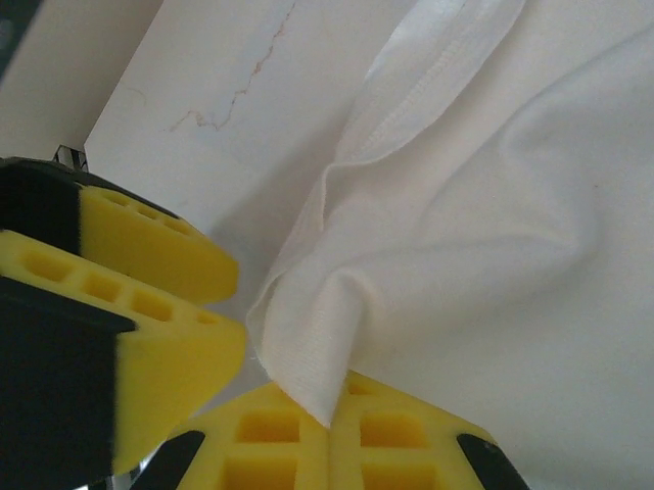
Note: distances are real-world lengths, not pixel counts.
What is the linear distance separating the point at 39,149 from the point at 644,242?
1.815 ft

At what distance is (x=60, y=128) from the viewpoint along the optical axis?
17.75 inches

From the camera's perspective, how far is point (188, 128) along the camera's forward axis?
0.889ft

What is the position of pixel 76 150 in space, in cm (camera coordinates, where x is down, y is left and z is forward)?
(-11.2, 29.5, 47.1)

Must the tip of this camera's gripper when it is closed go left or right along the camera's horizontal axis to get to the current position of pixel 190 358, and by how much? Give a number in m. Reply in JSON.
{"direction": "left", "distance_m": 0.032}

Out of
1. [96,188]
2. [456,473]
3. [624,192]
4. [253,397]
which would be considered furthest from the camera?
[96,188]

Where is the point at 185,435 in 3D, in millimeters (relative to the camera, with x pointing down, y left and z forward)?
(30, 22, 64)

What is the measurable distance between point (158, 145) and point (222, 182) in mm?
100

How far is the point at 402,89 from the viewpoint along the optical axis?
148mm

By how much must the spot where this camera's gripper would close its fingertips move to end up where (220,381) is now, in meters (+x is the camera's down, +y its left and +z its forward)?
(0.001, 0.028, 0.009)

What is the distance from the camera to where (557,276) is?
104 mm

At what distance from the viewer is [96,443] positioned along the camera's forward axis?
83mm

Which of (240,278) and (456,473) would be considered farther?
(240,278)

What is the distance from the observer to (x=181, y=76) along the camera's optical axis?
0.974 feet

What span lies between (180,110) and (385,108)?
0.625 ft

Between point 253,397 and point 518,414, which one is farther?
point 518,414

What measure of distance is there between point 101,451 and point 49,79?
1.517ft

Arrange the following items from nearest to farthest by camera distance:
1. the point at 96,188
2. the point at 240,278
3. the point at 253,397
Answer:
1. the point at 253,397
2. the point at 96,188
3. the point at 240,278

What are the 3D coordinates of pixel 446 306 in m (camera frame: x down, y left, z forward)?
(0.018, -0.035, 0.116)

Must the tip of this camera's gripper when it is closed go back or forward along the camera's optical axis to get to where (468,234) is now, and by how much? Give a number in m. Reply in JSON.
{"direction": "forward", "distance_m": 0.025}

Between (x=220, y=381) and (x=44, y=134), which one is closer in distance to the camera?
(x=220, y=381)

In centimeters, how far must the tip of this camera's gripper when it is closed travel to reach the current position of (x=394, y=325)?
3.5

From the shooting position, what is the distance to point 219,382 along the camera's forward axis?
0.103 m

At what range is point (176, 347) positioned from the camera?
0.284 feet

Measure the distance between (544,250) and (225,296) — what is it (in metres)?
0.114

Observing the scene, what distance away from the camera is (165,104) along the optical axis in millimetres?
305

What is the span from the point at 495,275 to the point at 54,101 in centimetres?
49.4
